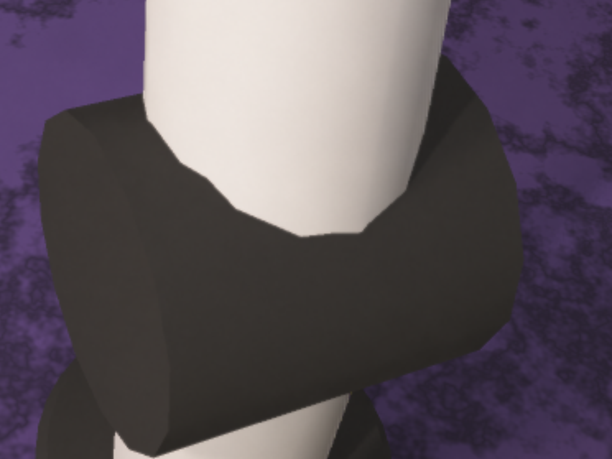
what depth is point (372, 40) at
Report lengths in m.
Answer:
0.300m
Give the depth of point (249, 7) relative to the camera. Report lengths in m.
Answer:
0.291m
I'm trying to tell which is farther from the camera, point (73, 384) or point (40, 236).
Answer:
point (40, 236)
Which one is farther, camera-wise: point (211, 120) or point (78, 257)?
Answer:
point (78, 257)
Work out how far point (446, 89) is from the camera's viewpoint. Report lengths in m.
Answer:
0.367m
